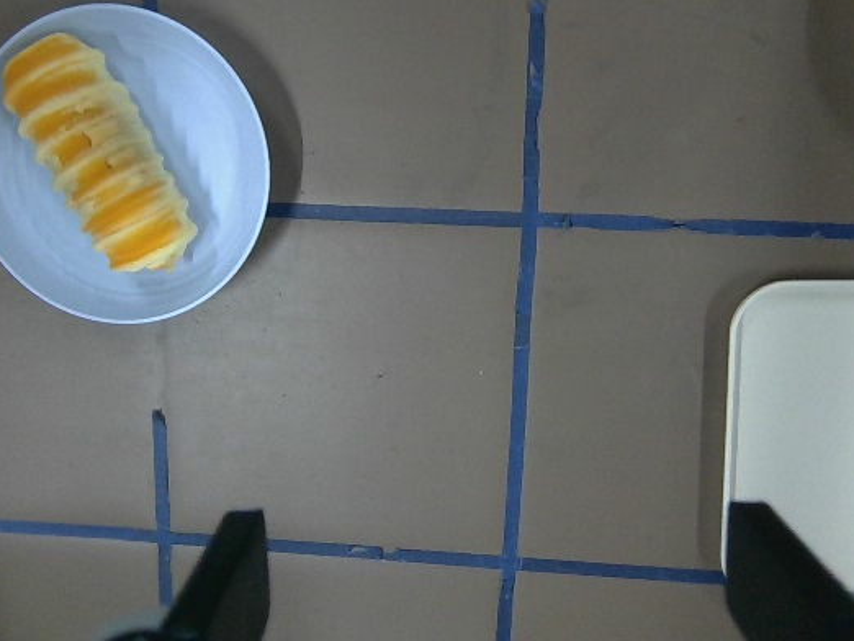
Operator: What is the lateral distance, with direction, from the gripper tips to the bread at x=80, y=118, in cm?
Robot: left 22.3 centimeters
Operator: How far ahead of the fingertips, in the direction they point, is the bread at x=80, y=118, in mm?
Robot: 304 millimeters
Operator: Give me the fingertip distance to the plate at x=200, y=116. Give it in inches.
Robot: 15.5 inches
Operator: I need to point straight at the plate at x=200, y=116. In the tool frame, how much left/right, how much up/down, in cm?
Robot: left 16.4 centimeters; up 10.5 centimeters
